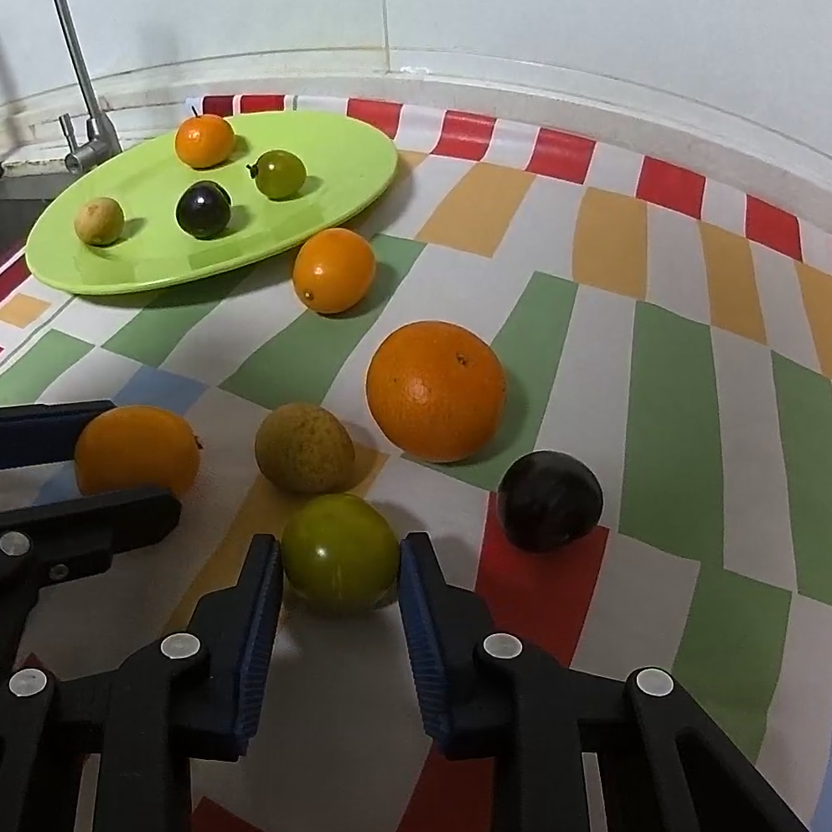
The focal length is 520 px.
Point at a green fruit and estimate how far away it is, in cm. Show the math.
Pixel: (338, 550)
Endpoints: (298, 512), (382, 596)
Apparent size = sqrt((382 - 298)^2 + (596 - 512)^2) = 119 px
Real size: about 2.8 cm
Depth = focal length * real size / apparent size = 520 * 2.8 / 119 = 12.2 cm
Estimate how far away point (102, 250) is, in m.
0.25
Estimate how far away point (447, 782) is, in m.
0.09
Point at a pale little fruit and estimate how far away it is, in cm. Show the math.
Pixel: (306, 452)
Endpoints: (254, 448), (353, 448)
Apparent size = 353 - 254 = 99 px
Real size: about 2.8 cm
Depth = focal length * real size / apparent size = 520 * 2.8 / 99 = 14.7 cm
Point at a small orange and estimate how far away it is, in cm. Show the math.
Pixel: (436, 380)
Endpoints: (370, 364), (500, 417)
Apparent size = sqrt((500 - 370)^2 + (417 - 364)^2) = 140 px
Real size: about 3.9 cm
Depth = focal length * real size / apparent size = 520 * 3.9 / 140 = 14.5 cm
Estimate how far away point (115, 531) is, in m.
0.12
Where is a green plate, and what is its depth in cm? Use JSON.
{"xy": [348, 157], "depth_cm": 27.3}
